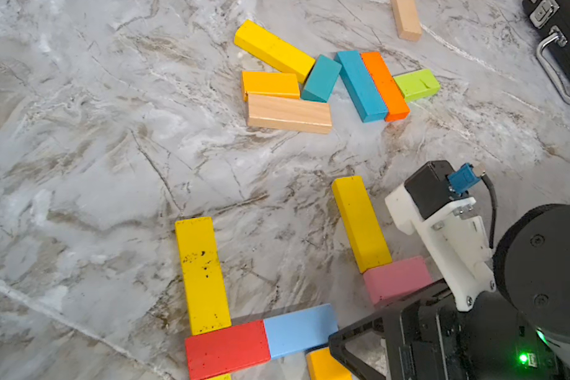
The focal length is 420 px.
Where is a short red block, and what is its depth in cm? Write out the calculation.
Position in the image: (234, 348)
Endpoints: (188, 360), (267, 339)
Size in pixels = √((267 − 188)² + (360 − 339)²) = 82 px
Physical size ≈ 5.9 cm
Distance = focal length × physical size / size in pixels = 420 × 5.9 / 82 = 30.2 cm
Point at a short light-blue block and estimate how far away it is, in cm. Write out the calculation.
Position in the image: (299, 330)
Endpoints: (268, 339), (337, 322)
Size in pixels = √((337 − 268)² + (339 − 322)²) = 71 px
Physical size ≈ 5.8 cm
Distance = focal length × physical size / size in pixels = 420 × 5.8 / 71 = 34.3 cm
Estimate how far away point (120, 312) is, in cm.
31.7
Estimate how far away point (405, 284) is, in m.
0.382
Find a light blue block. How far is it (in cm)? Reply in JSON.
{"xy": [324, 74], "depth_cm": 47.3}
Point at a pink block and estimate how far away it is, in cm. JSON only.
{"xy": [391, 280], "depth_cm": 37.9}
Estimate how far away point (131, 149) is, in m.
0.378
